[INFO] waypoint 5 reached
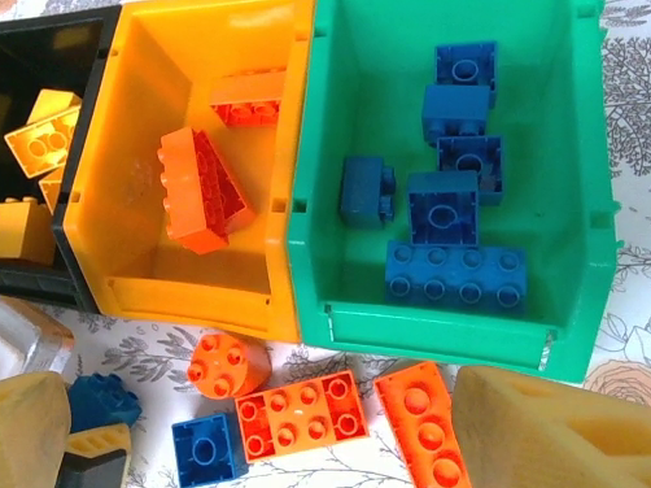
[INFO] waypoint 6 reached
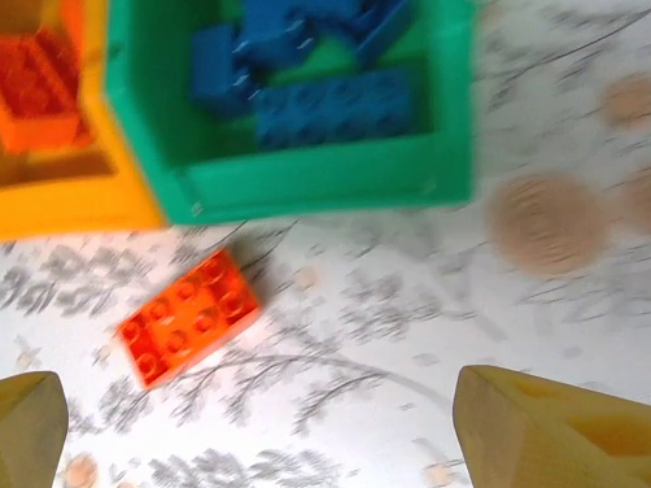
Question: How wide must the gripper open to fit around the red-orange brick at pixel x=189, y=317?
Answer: Roughly 0.033 m

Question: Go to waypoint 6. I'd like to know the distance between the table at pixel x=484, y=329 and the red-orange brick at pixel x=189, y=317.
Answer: Roughly 0.117 m

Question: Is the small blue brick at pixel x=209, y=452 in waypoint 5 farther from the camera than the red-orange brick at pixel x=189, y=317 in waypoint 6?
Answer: Yes

